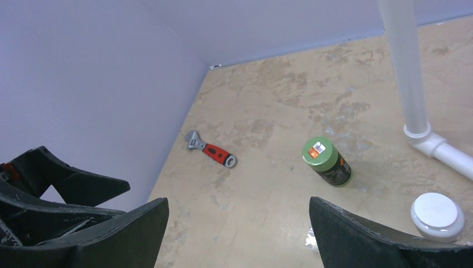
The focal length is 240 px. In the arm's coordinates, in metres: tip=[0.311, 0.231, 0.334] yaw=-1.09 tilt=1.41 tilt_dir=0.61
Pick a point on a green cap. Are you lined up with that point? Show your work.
Green cap: pixel (319, 150)
Spot straight below the gripper: (369, 263)
Gap right in the picture: about -0.004 m
Gap up in the picture: about 0.144 m
Picture right, in the arm's axes = (cos(yaw), sin(yaw)) = (cos(-1.09), sin(-1.09)) = (0.462, -0.887)
Picture up, in the arm's axes = (-sin(yaw), cos(yaw)) = (0.887, 0.462)
Move = gap right * picture right + gap up * picture up = -0.004 * (0.462, -0.887) + 0.144 * (0.887, 0.462) = (0.126, 0.070) m
New position = tip + move = (0.311, 0.231) + (0.126, 0.070) = (0.437, 0.301) m
Distance to move = sqrt(0.126^2 + 0.070^2) = 0.144 m
Lined up (within 0.02 m)? 0.144 >= 0.02, so no
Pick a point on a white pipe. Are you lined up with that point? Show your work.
White pipe: pixel (402, 58)
Spot straight below the gripper: (369, 263)
Gap right in the picture: about 0.129 m
Gap up in the picture: about 0.147 m
Picture right, in the arm's axes = (cos(yaw), sin(yaw)) = (cos(-1.09), sin(-1.09)) = (0.462, -0.887)
Picture up, in the arm's axes = (-sin(yaw), cos(yaw)) = (0.887, 0.462)
Move = gap right * picture right + gap up * picture up = 0.129 * (0.462, -0.887) + 0.147 * (0.887, 0.462) = (0.190, -0.047) m
New position = tip + move = (0.311, 0.231) + (0.190, -0.047) = (0.501, 0.184) m
Distance to move = sqrt(0.190^2 + (-0.047)^2) = 0.196 m
Lined up (within 0.02 m)? 0.196 >= 0.02, so no
